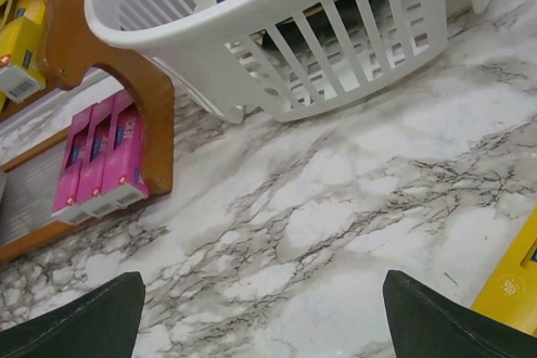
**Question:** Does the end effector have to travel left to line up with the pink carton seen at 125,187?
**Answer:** Yes.

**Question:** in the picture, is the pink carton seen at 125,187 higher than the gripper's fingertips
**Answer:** Yes.

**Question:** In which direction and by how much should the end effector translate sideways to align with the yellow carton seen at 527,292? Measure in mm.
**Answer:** Right by 151 millimetres.

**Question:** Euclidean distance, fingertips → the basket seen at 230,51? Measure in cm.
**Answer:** 24.3 centimetres.

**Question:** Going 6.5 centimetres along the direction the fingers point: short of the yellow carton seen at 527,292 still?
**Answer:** No.

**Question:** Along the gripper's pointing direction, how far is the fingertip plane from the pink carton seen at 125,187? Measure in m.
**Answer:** 0.234 metres.

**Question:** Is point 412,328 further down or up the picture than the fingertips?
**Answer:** Down.

